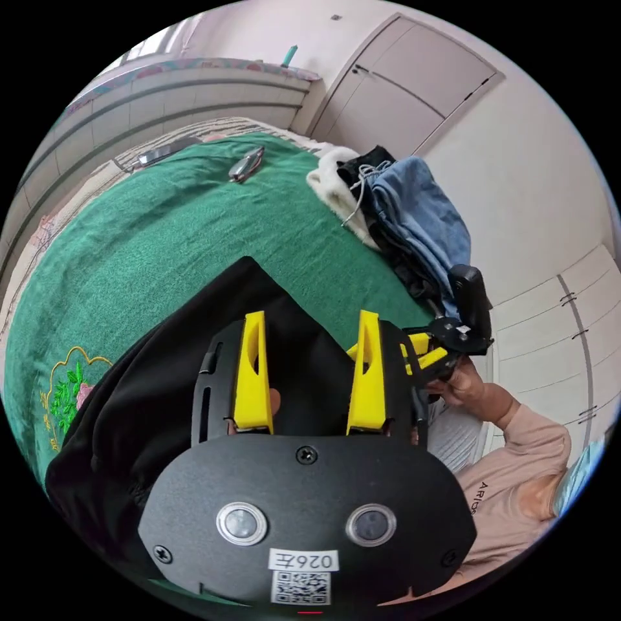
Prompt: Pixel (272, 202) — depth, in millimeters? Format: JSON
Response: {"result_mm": 319}

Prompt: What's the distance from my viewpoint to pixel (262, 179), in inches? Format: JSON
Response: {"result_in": 13.1}

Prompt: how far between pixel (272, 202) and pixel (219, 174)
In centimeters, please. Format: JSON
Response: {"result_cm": 14.8}

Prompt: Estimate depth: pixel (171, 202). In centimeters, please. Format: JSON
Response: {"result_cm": 22.7}

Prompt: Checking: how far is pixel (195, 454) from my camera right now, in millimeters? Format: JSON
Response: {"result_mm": 42}

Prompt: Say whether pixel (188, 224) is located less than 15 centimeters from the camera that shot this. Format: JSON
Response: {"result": false}

